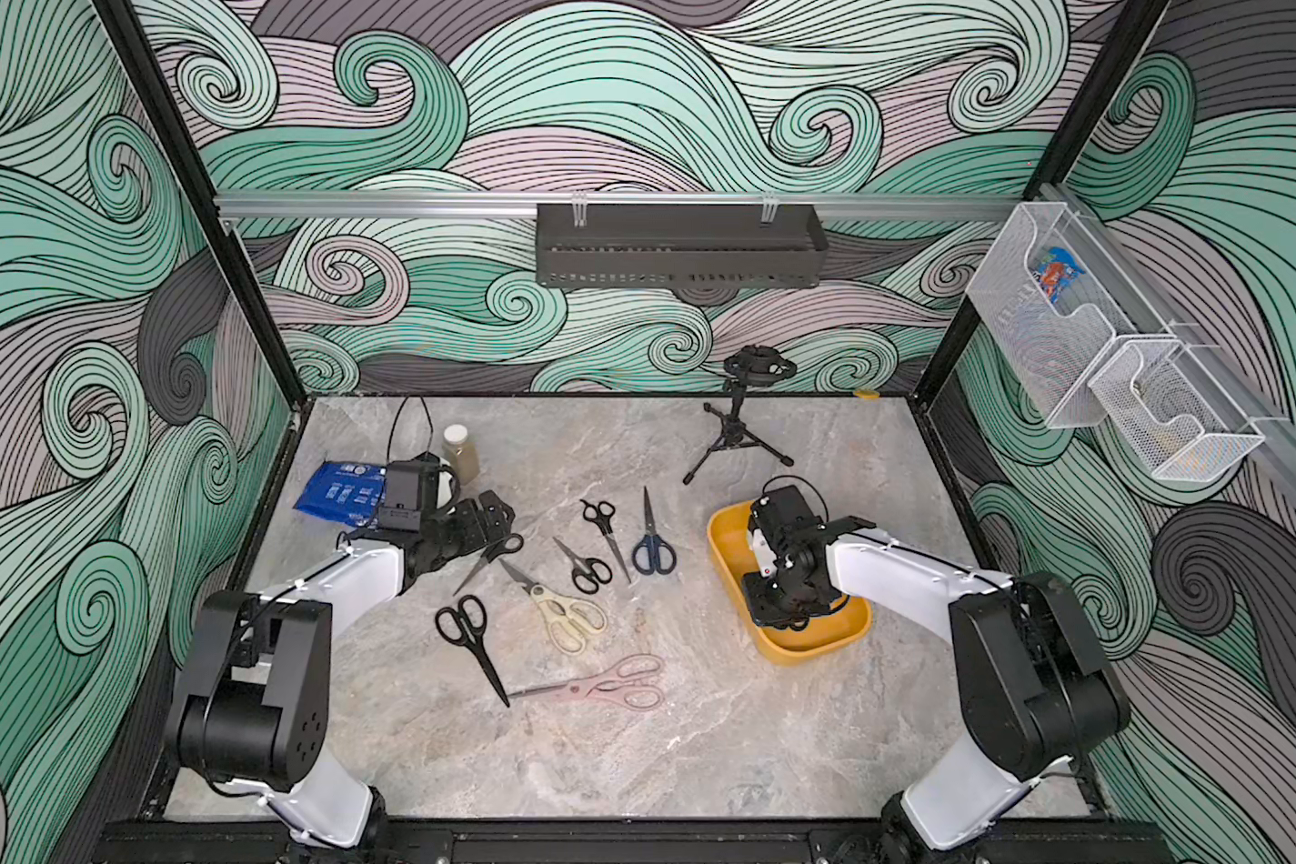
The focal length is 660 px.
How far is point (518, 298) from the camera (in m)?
1.133
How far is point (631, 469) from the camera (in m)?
1.132
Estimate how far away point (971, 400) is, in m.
1.144
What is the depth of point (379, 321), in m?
1.151
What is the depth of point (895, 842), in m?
0.655
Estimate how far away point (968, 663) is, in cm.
49.4
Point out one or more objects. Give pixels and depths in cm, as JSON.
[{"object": "pink scissors", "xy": [622, 683], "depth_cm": 88.5}, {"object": "cream kitchen scissors", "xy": [567, 620], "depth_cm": 93.8}, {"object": "large black scissors", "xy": [465, 625], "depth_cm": 94.1}, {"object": "black mini tripod", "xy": [755, 366], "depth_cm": 88.7}, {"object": "black base rail", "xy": [228, 857], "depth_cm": 76.2}, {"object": "small spice bottle", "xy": [462, 454], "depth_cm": 104.8}]
